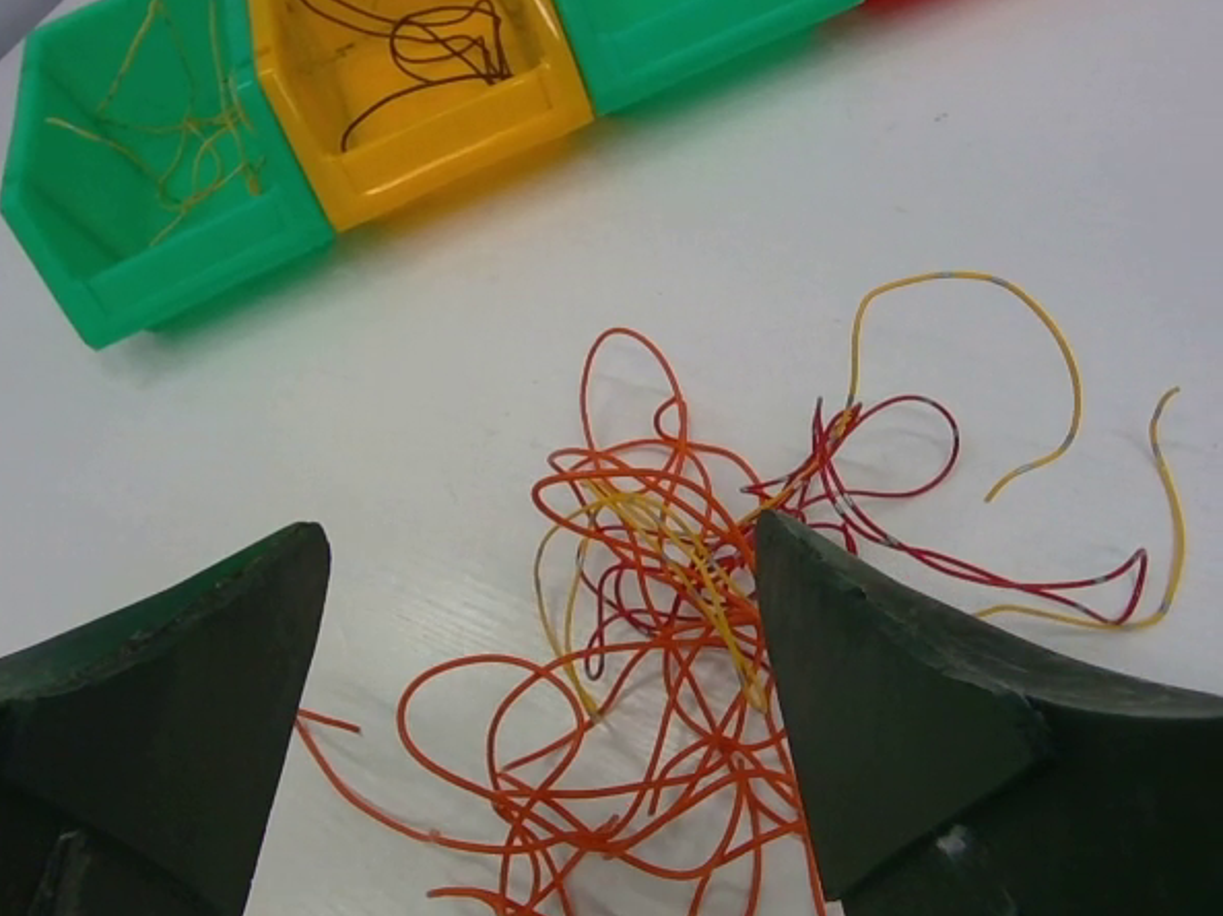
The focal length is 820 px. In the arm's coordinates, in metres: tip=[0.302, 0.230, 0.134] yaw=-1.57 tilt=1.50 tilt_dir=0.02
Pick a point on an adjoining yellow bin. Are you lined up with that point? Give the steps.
Adjoining yellow bin: pixel (413, 56)
Spot straight below the gripper: (658, 713)
Error right in the image: about -0.101 m
Error up in the image: about 0.345 m
Image right, in the arm's axes = (cos(yaw), sin(yaw)) = (cos(-1.57), sin(-1.57)) = (0.001, -1.000)
Image up, in the arm's axes = (-sin(yaw), cos(yaw)) = (1.000, 0.001)
Move = error right * image right + error up * image up = -0.101 * (0.001, -1.000) + 0.345 * (1.000, 0.001) = (0.345, 0.101) m
New position = tip + move = (0.302, 0.230) + (0.345, 0.101) = (0.647, 0.331) m
Distance to move = sqrt(0.345^2 + 0.101^2) = 0.359 m
Lined up (within 0.02 m)? 0.359 >= 0.02, so no
